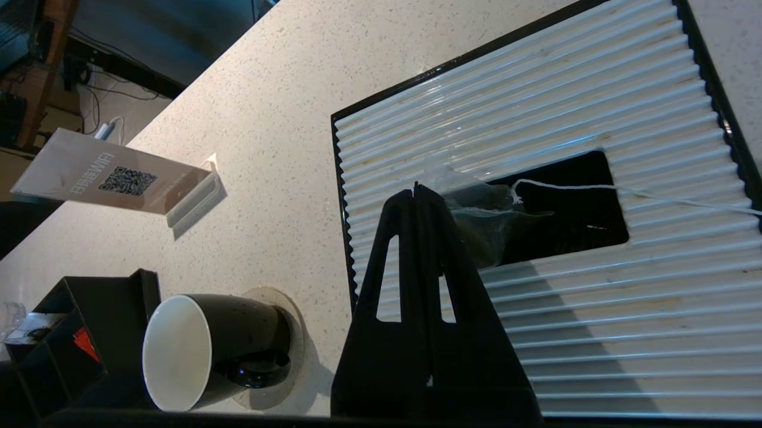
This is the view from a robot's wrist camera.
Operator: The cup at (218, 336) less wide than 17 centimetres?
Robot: Yes.
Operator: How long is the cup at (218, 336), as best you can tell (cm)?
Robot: 11.9
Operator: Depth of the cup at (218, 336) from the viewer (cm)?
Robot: 28.6
